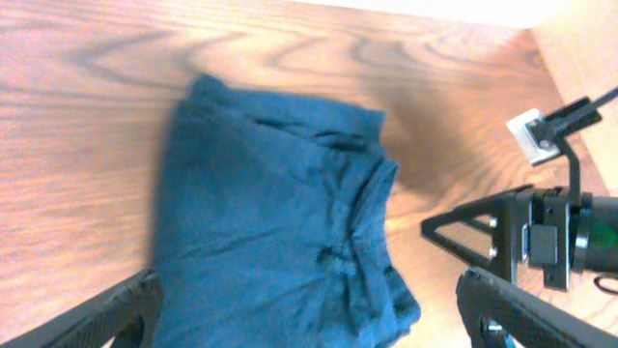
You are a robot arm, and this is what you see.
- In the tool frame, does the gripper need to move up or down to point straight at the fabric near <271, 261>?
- down
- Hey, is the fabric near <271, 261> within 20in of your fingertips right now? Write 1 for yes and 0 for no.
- 1
